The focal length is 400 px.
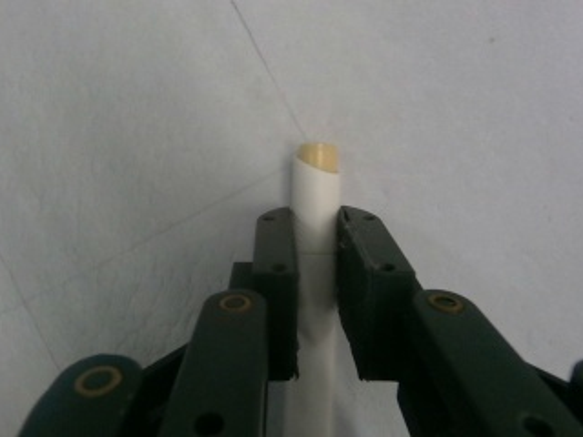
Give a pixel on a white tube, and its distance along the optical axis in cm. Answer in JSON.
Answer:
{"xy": [317, 182], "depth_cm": 9.2}

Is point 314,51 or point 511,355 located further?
point 314,51

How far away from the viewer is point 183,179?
0.111 metres

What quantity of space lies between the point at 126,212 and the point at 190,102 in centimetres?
3.6

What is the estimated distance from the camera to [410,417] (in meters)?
0.073

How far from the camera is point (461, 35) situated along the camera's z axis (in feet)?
0.369

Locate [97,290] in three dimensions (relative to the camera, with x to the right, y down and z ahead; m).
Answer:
(-0.055, 0.021, 0.111)

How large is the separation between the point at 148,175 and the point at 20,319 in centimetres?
5.6

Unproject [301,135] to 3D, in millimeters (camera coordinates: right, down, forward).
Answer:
(3, -23, 112)

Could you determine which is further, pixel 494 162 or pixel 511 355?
pixel 494 162

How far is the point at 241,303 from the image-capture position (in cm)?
7.0

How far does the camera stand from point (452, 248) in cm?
11.3

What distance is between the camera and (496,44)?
11.3 cm

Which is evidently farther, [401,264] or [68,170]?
[68,170]

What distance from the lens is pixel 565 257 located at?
0.114 meters

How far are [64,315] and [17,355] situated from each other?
1.8 cm

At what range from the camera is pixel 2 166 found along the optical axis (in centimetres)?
11.0

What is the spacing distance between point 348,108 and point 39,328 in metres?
0.109
